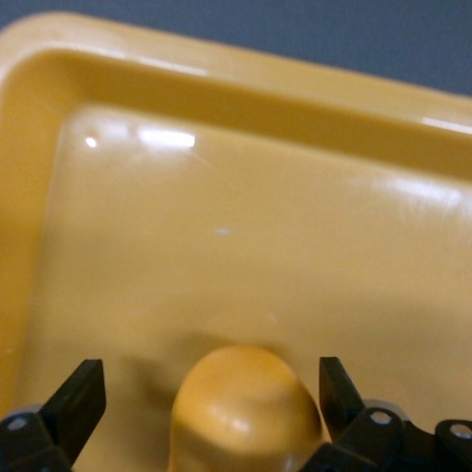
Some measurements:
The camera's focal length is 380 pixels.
measured fingertip distance to the yellow potato: 0.037 m
